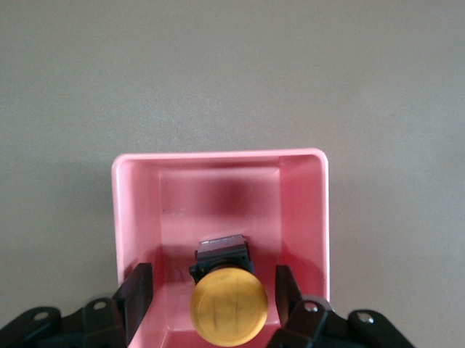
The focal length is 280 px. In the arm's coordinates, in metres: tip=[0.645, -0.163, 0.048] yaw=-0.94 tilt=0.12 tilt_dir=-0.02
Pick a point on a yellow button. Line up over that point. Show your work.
Yellow button: at (229, 304)
Going straight down, the gripper lands at: (215, 277)
Error right in the image: about 0.007 m
Error up in the image: about -0.001 m
Image right, in the arm's axes = (cos(yaw), sin(yaw)) = (cos(-0.94), sin(-0.94)) = (0.590, -0.808)
Image up, in the arm's axes = (-sin(yaw), cos(yaw)) = (0.808, 0.590)
Move = error right * image right + error up * image up = 0.007 * (0.590, -0.808) + (-0.001) * (0.808, 0.590) = (0.003, -0.006) m
Target = tip + move = (0.645, -0.163) + (0.003, -0.006) = (0.648, -0.169) m
Distance to move = sqrt(0.003^2 + (-0.006)^2) = 0.007 m
Already lined up (within 0.02 m)? 0.007 < 0.02, so yes
